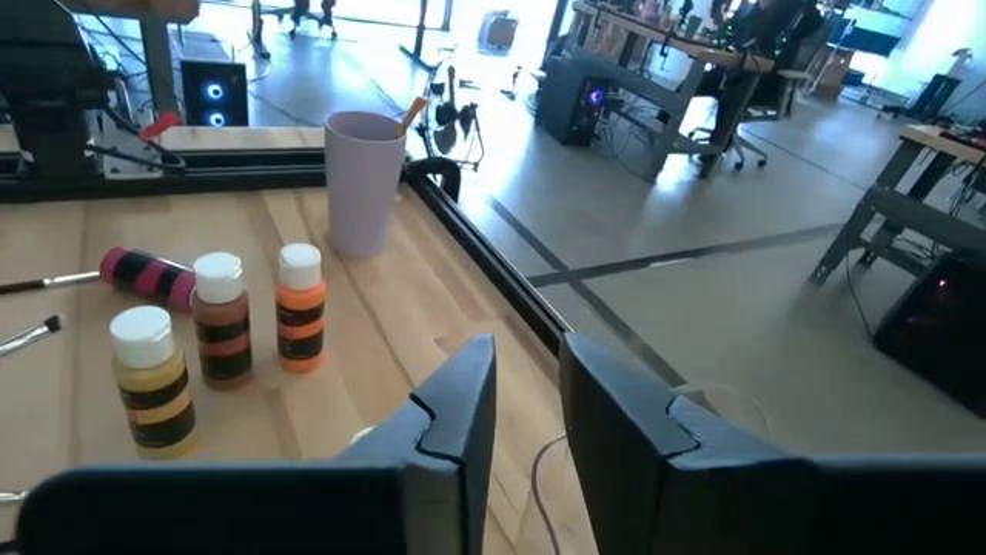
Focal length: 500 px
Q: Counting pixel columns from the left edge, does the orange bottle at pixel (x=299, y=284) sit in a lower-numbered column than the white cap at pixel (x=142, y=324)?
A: no
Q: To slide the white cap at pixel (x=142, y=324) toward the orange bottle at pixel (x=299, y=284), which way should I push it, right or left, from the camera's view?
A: right
